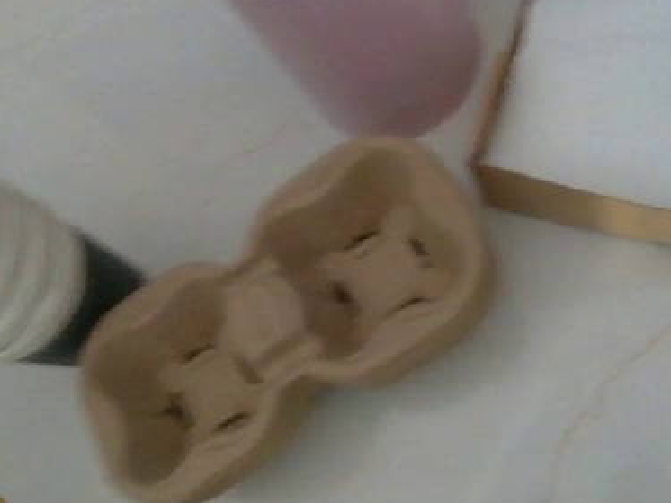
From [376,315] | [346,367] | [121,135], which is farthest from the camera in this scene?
[121,135]

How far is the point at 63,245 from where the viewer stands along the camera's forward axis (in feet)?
1.119

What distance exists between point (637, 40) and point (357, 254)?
0.172 m

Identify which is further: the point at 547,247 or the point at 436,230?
the point at 547,247

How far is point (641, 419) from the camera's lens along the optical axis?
1.048ft

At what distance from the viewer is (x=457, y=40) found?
366mm

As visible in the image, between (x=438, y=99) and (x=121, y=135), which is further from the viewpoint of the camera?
(x=121, y=135)

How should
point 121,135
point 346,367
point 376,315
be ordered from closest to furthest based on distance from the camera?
point 346,367 < point 376,315 < point 121,135

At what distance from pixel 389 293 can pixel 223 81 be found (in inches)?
8.38

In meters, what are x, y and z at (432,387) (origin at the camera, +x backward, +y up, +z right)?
(-0.361, -0.070, 0.050)

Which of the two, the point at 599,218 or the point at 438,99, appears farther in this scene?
the point at 438,99

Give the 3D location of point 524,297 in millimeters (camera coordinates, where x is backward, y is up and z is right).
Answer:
(-358, -24, 96)

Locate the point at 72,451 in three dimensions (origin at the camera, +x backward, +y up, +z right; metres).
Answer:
(-0.433, -0.124, -0.162)

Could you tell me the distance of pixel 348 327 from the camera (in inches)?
13.55

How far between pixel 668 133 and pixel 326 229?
16.6cm

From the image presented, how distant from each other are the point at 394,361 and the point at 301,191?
95mm

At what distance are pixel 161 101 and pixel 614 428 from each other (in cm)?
35.6

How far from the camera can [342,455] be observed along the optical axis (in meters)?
0.368

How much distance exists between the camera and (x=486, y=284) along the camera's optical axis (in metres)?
0.305

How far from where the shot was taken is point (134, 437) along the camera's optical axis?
34.6cm

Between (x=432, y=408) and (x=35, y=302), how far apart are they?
7.81 inches

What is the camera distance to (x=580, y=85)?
1.126 ft

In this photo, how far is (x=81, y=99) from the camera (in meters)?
0.526
